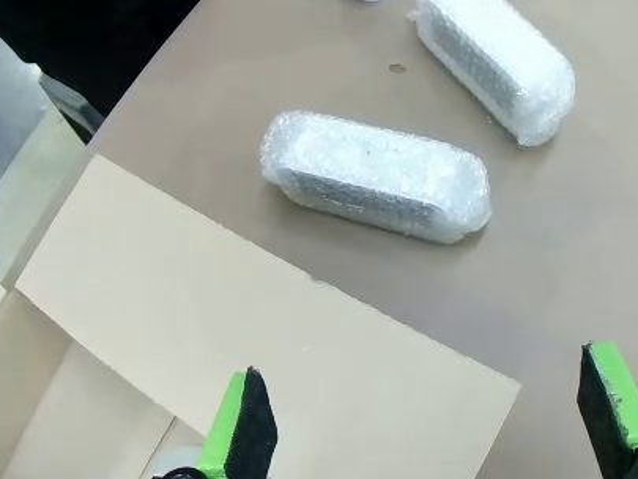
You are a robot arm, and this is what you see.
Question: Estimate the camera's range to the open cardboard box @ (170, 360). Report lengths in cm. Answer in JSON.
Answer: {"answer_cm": 35.3}

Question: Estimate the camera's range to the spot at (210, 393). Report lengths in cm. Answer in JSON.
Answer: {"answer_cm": 34.3}

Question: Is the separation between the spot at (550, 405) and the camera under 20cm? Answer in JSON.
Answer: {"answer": false}

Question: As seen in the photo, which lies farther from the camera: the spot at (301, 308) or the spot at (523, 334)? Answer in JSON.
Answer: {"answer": "spot at (523, 334)"}

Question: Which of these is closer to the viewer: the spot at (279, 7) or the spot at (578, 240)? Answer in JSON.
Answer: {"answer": "spot at (578, 240)"}

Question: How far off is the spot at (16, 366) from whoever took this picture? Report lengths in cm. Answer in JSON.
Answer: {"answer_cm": 43.1}

